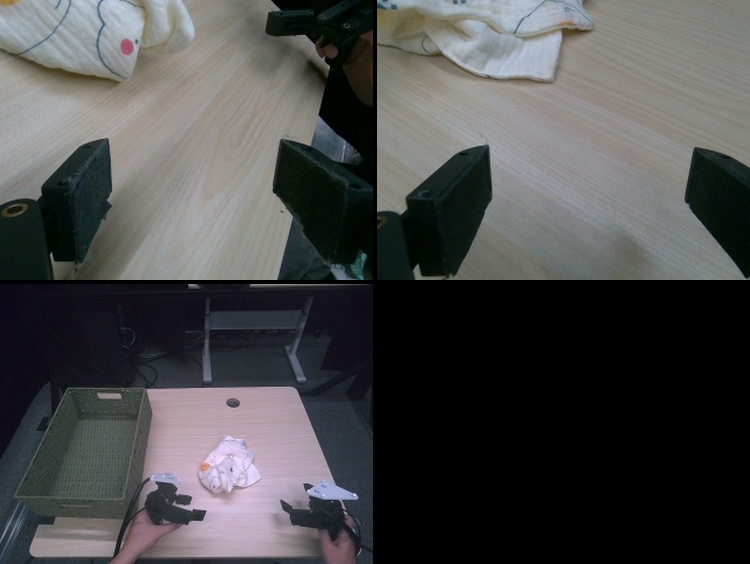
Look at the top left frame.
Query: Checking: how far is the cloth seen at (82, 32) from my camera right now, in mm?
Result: Approx. 131 mm
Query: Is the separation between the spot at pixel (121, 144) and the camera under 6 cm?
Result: Nope
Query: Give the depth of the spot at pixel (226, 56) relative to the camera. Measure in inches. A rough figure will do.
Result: Approx. 10 in
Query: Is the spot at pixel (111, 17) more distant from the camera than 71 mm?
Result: Yep
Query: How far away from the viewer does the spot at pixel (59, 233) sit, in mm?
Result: Approx. 66 mm
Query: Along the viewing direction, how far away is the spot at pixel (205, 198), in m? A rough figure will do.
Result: Approx. 0.17 m
